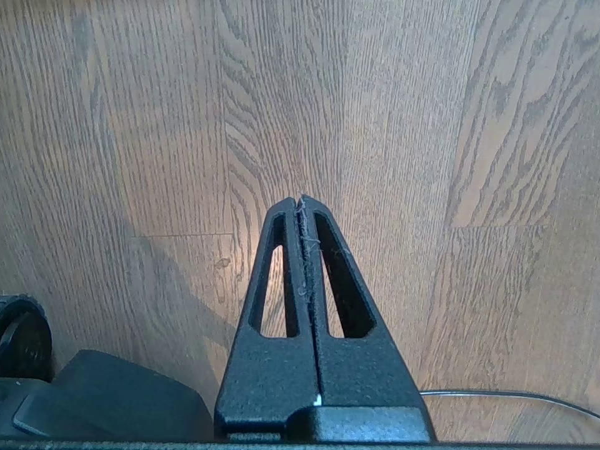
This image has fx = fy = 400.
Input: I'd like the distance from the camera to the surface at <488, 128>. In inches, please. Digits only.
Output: 17.5
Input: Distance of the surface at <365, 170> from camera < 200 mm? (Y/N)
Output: N
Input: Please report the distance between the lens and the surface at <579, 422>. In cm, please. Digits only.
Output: 64.0
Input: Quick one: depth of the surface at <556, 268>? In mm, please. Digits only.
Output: 524
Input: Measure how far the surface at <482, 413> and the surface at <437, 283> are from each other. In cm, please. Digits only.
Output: 25.1
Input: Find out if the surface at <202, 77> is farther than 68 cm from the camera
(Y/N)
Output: N
